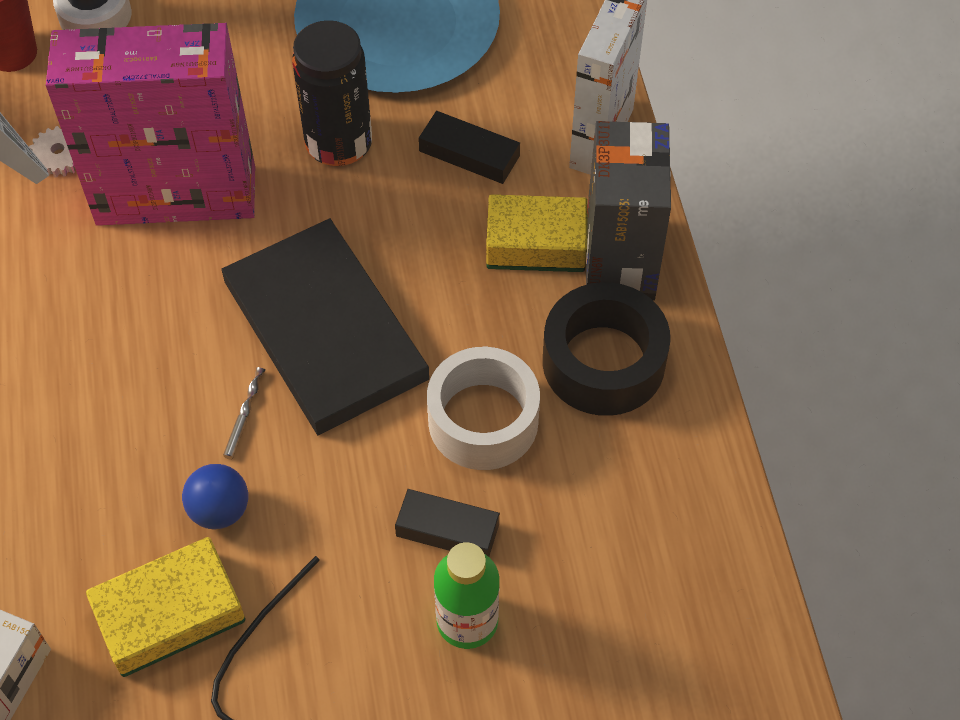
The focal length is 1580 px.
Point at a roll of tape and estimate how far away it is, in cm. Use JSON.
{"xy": [612, 314], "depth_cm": 146.6}
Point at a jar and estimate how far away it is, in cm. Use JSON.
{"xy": [332, 92], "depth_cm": 148.2}
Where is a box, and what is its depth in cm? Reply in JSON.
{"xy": [628, 204], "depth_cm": 137.4}
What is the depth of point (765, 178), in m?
2.52
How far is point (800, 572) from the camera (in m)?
2.18
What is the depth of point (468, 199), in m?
1.56
